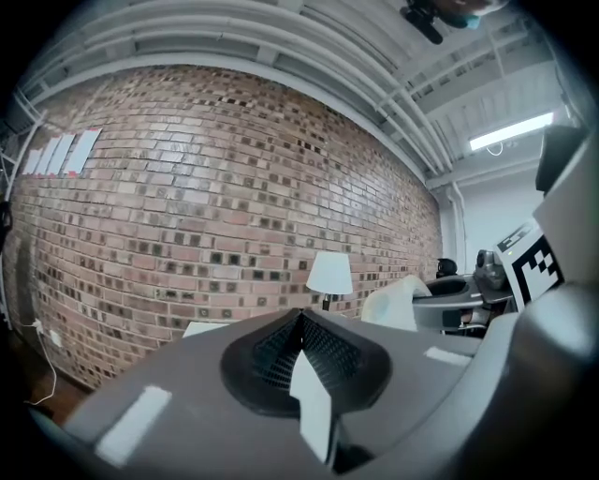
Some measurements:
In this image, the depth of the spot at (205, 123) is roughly 0.52 m.
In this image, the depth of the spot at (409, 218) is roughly 1.29 m.
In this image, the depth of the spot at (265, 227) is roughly 0.63 m.
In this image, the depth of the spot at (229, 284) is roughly 0.54 m.
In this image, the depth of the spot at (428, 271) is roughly 1.49 m.
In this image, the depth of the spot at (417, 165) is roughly 1.71 m.
